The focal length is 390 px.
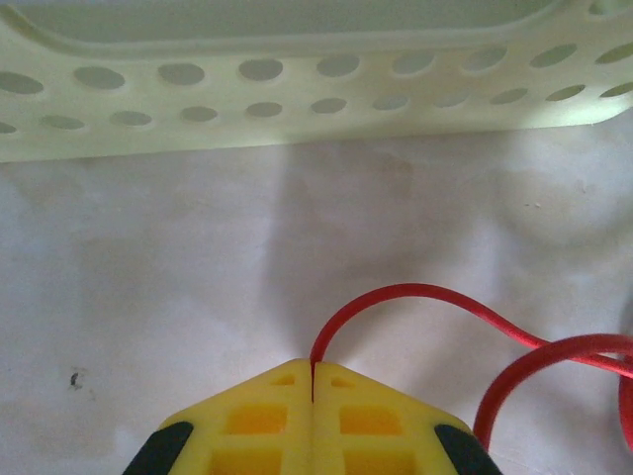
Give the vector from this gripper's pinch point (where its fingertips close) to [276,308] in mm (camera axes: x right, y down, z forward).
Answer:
(-10, -17, 8)

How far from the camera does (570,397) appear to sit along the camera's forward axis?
4.01 inches

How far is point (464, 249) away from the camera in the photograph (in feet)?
0.355

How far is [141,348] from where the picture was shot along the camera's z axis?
9.7 centimetres

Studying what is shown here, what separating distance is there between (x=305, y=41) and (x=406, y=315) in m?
0.071

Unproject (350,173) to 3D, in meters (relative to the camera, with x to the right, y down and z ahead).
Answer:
(0.012, -0.019, 0.110)

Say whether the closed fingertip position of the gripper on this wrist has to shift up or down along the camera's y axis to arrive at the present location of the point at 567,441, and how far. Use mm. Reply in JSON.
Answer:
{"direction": "down", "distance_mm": 18}

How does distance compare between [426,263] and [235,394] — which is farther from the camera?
[426,263]

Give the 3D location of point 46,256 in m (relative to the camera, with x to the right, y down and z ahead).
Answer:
(-0.068, 0.004, 0.100)

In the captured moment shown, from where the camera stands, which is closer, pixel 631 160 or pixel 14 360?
pixel 14 360

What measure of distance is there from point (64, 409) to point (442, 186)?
0.374ft

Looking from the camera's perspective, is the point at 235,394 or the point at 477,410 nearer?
the point at 235,394

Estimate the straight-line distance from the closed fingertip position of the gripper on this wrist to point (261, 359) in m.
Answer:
0.014

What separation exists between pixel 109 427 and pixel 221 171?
70mm

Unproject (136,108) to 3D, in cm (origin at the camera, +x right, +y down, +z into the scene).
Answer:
(-3.6, -2.7, 8.0)

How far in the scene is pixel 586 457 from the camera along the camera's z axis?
0.325 ft

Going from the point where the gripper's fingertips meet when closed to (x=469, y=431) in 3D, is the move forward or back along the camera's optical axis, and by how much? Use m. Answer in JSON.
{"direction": "back", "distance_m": 0.031}

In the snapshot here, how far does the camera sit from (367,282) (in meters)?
0.105

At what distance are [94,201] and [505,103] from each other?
0.358 feet

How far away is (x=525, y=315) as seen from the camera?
0.106m

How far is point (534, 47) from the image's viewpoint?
0.237 feet

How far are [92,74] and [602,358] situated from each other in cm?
13.2

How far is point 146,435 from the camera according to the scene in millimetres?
93

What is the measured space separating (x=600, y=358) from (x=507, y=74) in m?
0.076

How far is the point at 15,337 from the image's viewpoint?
0.095 metres
